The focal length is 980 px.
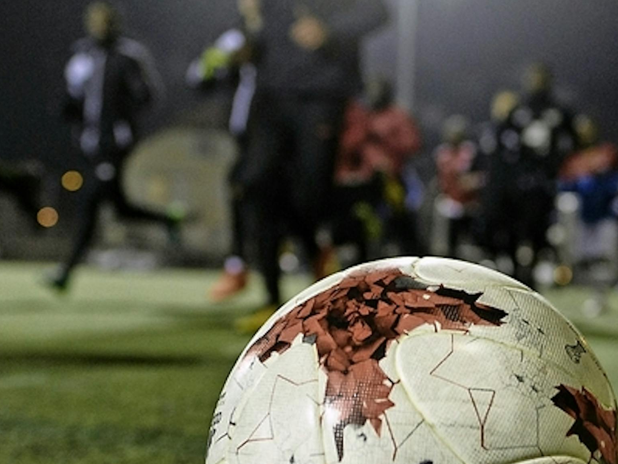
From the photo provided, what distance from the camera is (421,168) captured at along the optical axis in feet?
49.4

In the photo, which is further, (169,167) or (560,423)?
(169,167)

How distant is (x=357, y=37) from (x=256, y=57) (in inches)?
22.3

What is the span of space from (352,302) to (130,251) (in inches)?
1104

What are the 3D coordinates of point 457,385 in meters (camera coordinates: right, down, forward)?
(0.18, 0.18, 1.16)

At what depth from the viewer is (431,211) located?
57.9ft

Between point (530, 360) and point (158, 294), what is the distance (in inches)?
384

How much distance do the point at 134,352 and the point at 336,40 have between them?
1863mm

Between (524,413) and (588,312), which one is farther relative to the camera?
(588,312)

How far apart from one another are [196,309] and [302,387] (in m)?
6.92

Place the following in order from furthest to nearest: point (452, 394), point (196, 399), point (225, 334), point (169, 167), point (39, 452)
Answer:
point (169, 167) → point (225, 334) → point (196, 399) → point (39, 452) → point (452, 394)

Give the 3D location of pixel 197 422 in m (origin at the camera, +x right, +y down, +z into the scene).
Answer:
(-0.32, 0.56, 2.93)

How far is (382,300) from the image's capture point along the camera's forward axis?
1278mm

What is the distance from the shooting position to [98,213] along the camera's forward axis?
798cm

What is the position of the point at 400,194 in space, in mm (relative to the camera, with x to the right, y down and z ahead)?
(916, -375, 9679)

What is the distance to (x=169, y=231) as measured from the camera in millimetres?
8869

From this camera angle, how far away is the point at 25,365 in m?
4.14

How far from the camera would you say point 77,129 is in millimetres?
8171

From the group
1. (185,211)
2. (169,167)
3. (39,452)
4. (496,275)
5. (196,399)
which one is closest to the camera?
(496,275)

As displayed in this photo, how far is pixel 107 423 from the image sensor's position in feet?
9.57

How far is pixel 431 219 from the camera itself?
17.6 meters

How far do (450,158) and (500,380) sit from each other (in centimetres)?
1233

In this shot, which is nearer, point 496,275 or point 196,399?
point 496,275
